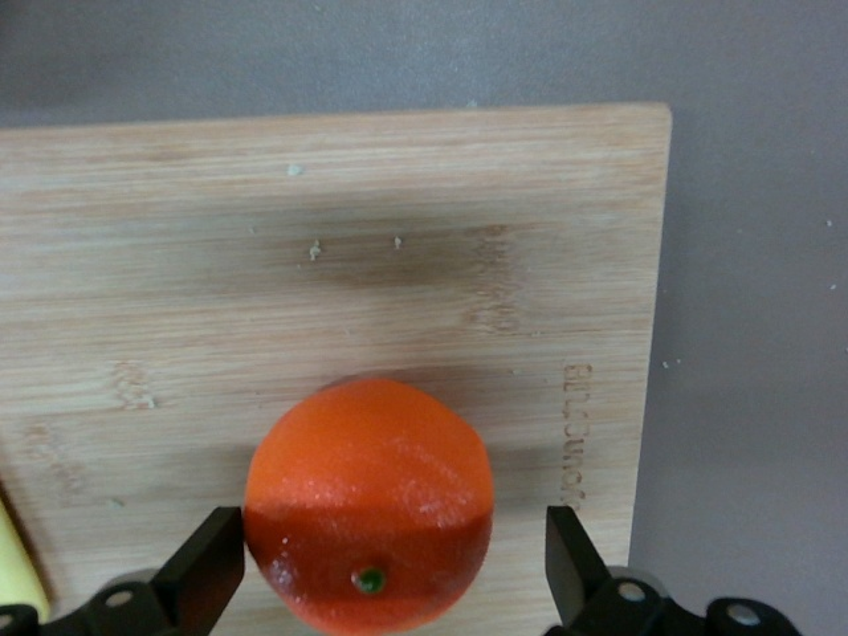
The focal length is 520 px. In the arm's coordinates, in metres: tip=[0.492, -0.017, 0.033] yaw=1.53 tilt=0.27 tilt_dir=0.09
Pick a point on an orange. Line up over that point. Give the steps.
Orange: pixel (369, 502)
Spot straight below the gripper: (395, 517)
Gap right in the picture: about -0.005 m
Gap up in the picture: about 0.027 m
Picture right, in the arm's axes = (cos(yaw), sin(yaw)) = (cos(1.53), sin(1.53)) = (0.041, 0.999)
Picture up, in the arm's axes = (-sin(yaw), cos(yaw)) = (-0.999, 0.041)
Move = gap right * picture right + gap up * picture up = -0.005 * (0.041, 0.999) + 0.027 * (-0.999, 0.041) = (-0.027, -0.004) m
Target = tip + move = (0.492, -0.017) + (-0.027, -0.004) = (0.465, -0.021) m
Distance to move = sqrt((-0.027)^2 + (-0.004)^2) = 0.027 m
Lined up to begin with (within 0.02 m)? 0.027 >= 0.02, so no
